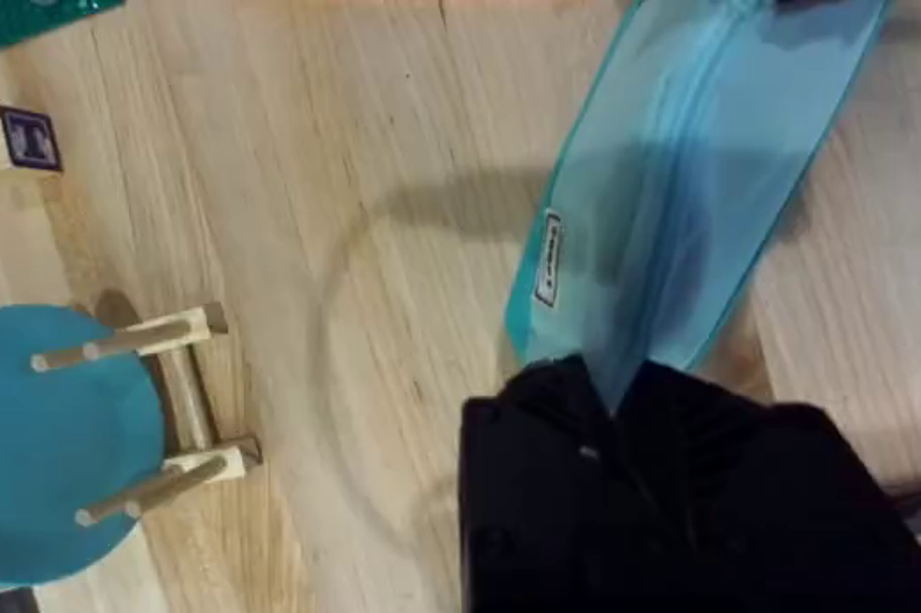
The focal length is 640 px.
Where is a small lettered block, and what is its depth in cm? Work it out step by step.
Pixel: (25, 136)
Edges: (7, 106), (7, 174)
Apparent size = 174 - 106 = 68 px
Physical size: about 3.2 cm
Depth = focal length * physical size / apparent size = 640 * 3.2 / 68 = 30.1 cm
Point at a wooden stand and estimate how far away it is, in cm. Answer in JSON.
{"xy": [195, 400], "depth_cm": 31.8}
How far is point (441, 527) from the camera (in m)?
0.302
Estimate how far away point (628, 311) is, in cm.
17.0
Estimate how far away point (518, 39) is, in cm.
26.6
